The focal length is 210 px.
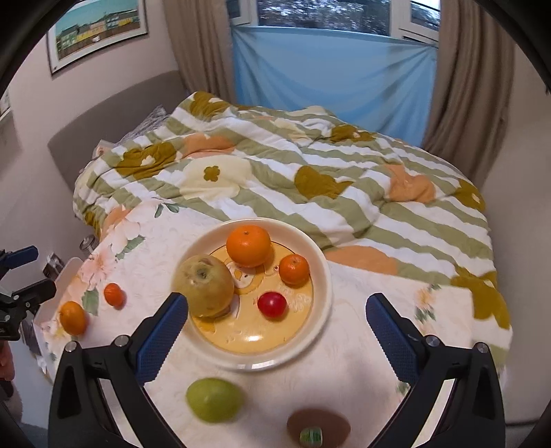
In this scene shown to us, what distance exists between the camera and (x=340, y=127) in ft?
3.040

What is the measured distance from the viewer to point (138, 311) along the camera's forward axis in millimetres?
247

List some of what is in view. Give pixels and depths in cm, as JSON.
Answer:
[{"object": "small red fruit", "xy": [272, 305], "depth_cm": 22.2}, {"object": "green apple", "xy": [214, 399], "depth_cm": 14.5}, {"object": "cream bowl", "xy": [320, 261], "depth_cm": 25.1}, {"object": "big yellow-green apple", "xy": [204, 285], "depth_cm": 20.6}, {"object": "small mandarin", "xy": [294, 269], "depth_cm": 24.8}]

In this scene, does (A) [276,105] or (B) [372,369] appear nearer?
(B) [372,369]

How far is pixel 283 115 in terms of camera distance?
1.038 meters

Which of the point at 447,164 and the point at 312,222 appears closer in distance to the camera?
the point at 312,222

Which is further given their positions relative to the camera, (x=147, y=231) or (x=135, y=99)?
(x=135, y=99)

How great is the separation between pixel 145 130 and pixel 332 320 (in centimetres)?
137.8

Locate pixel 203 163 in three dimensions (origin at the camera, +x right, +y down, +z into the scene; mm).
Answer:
(-275, -271, 734)

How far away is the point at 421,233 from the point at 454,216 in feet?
0.631

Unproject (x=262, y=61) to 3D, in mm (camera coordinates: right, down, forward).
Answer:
(-93, -1189, 1082)

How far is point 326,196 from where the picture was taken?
1.844 ft

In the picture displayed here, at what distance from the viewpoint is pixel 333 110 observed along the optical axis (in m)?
1.171

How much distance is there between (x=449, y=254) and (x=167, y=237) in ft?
2.336

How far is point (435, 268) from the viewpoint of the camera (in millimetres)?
400

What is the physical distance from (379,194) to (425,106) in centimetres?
90.4

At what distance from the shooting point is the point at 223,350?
20.9 centimetres

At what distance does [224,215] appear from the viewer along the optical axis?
602mm
